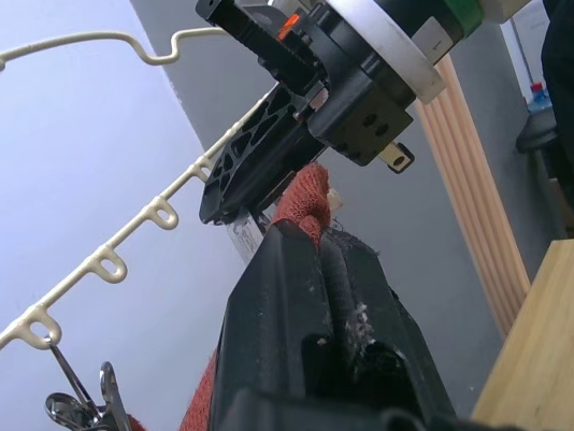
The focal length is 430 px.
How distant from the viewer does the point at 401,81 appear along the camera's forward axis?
0.13 m

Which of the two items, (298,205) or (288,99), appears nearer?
(298,205)

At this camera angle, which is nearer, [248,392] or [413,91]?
[248,392]

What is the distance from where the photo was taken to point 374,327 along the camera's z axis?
6.3 centimetres

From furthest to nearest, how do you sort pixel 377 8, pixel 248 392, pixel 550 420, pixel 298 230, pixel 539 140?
pixel 539 140
pixel 550 420
pixel 377 8
pixel 298 230
pixel 248 392

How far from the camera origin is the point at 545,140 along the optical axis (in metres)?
0.90

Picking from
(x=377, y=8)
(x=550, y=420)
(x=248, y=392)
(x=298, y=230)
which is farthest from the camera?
(x=550, y=420)

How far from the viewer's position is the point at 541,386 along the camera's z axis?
0.38 m

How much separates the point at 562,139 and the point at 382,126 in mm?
924

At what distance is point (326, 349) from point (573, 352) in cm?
42.3

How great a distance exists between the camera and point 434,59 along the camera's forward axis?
142 mm

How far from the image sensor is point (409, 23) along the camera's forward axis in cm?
13.3

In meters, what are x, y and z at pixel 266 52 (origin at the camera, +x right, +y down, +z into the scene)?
(-0.007, -0.052, 0.135)

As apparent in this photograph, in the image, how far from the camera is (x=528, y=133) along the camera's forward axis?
904 mm

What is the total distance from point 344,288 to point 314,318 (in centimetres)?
1.1

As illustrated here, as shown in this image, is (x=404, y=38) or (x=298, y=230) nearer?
(x=298, y=230)

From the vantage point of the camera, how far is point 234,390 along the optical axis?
0.197 feet

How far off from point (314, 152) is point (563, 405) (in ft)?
1.11

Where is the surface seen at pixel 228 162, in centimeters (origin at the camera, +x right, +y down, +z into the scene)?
(-2.2, -2.0, 16.1)

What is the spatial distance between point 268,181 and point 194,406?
3.49 inches

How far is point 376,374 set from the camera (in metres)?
0.06

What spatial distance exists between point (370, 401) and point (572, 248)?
1.748 feet

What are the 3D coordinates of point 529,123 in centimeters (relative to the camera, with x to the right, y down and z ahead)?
(52.3, -20.0, 92.1)
